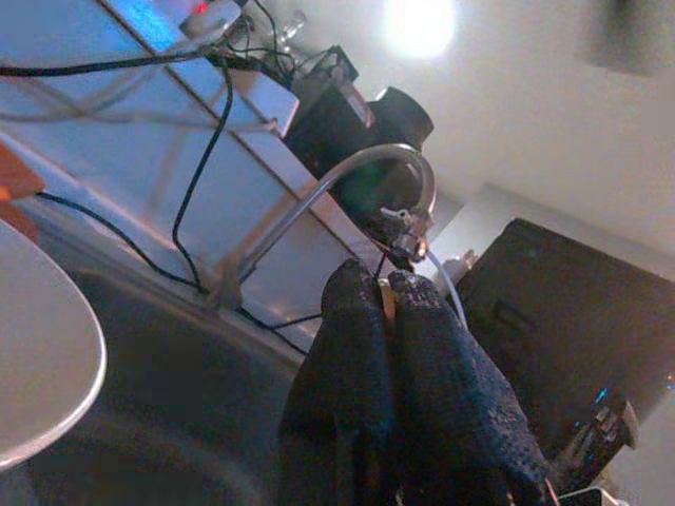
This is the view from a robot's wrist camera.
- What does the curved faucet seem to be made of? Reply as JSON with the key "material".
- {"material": "metal"}
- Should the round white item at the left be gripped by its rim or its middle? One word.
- Rim
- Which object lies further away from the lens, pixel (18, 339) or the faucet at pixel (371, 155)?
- The faucet at pixel (371, 155)
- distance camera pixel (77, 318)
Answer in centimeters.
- About 19.6 cm
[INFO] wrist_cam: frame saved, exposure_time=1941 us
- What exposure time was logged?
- 1941 us
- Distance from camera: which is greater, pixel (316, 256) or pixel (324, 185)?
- Pixel (316, 256)
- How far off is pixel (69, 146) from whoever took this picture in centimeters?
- About 47.0 cm
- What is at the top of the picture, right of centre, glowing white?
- It is a bright light.
